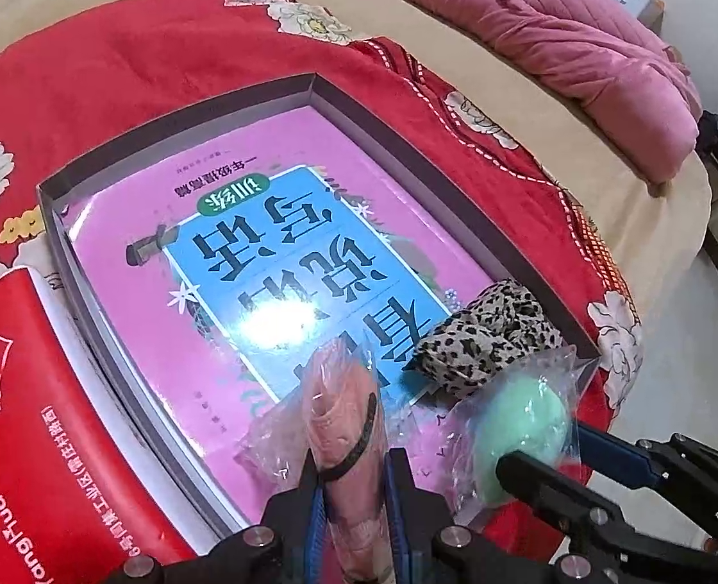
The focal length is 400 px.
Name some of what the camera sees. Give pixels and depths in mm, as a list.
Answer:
- pink cloth roll (347, 423): 95 mm
- red floral blanket (106, 70): 288 mm
- shallow grey box (55, 212): 189 mm

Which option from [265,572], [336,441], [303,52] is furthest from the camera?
[303,52]

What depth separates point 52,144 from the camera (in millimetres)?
235

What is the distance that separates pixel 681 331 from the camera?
1.11 m

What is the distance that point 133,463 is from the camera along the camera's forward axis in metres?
0.10

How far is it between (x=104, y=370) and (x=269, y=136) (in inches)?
7.98

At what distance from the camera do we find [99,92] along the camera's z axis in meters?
0.27

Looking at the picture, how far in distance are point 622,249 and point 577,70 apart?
0.978 ft

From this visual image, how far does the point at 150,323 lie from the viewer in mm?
188

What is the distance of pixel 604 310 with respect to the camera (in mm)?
275

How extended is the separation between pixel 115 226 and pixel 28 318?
123mm

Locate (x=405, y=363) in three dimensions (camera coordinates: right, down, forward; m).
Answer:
(0.026, 0.039, 0.213)

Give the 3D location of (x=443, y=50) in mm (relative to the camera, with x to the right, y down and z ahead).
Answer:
(114, -341, 464)

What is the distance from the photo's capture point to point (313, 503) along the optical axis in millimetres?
86

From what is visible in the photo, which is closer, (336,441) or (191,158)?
(336,441)

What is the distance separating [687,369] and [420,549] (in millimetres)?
1527

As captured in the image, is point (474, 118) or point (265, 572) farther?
point (474, 118)

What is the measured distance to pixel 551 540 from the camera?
0.19m
